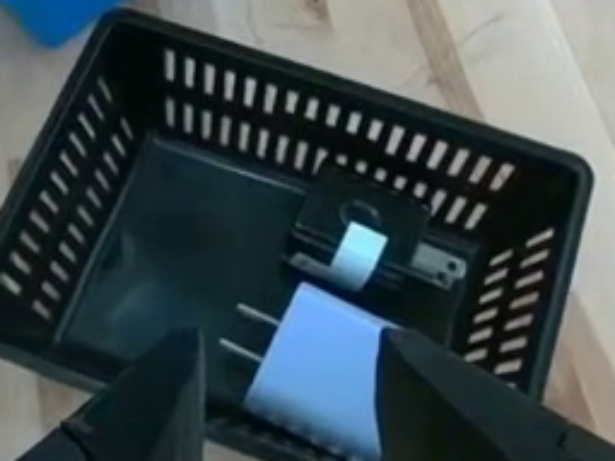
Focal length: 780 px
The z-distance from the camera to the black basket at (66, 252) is 10 in.
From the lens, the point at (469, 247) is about 11 in away.
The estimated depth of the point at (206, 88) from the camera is 10 in.
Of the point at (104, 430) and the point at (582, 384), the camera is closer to the point at (104, 430).
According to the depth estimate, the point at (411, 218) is 10 in from the camera.
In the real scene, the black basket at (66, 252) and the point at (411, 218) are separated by 4 in, point to point.
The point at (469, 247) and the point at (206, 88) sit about 4 in from each other.
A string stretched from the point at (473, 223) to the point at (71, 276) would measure 5 in.
